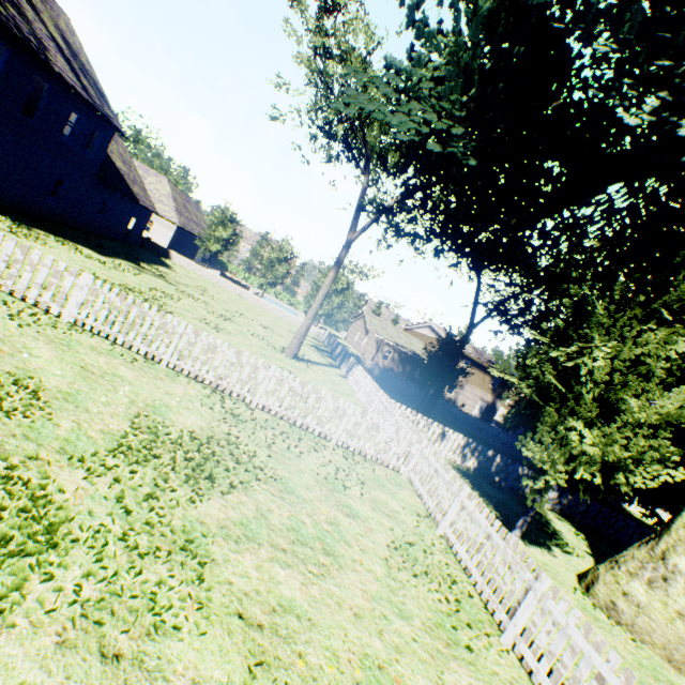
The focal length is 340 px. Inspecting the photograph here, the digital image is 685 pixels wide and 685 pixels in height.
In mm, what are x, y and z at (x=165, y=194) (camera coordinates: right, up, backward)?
(-20946, 17529, -40500)

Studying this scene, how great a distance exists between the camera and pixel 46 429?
4.77 meters

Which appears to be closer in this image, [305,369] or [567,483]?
[567,483]

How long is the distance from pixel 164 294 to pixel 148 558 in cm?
1577

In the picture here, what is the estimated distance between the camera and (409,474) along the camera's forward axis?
402 inches

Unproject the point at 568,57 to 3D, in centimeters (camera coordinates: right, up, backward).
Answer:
(777, 979, -1176)

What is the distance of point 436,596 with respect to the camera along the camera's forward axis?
5.72 m

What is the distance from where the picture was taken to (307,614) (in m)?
4.13

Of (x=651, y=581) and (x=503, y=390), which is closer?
(x=651, y=581)

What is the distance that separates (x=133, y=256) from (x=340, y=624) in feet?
86.2

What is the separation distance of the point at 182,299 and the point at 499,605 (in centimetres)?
1815

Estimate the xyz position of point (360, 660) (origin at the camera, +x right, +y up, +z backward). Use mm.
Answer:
(202, -3641, -3916)

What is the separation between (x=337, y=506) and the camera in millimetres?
6785

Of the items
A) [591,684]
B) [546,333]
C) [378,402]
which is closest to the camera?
[591,684]

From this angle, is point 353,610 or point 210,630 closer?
point 210,630

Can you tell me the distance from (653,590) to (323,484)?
8.47 m

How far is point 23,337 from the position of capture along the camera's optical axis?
21.9 ft

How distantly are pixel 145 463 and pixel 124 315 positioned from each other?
490 cm

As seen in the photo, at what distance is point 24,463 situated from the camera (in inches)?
160

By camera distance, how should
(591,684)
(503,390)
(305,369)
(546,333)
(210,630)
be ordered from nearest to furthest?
1. (210,630)
2. (591,684)
3. (546,333)
4. (305,369)
5. (503,390)

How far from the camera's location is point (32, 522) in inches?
135

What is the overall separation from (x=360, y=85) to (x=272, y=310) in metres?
26.0

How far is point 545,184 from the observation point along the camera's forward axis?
1222cm
